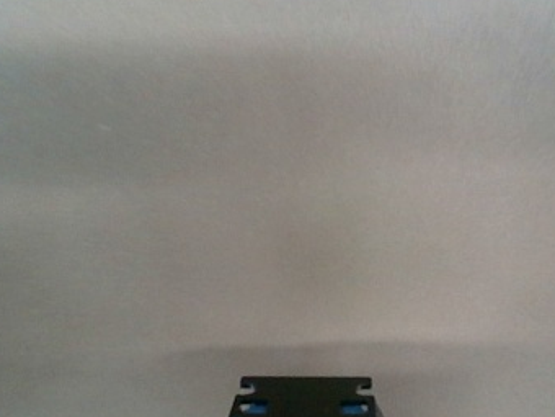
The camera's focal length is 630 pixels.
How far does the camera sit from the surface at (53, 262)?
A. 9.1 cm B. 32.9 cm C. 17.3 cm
C
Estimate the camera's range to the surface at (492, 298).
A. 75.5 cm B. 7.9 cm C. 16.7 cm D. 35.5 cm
C
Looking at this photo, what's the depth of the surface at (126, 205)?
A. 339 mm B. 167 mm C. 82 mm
B
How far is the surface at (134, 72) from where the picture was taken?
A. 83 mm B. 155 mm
B
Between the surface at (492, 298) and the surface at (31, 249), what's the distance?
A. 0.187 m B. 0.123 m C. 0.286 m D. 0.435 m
B
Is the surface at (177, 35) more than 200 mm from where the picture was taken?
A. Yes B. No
B
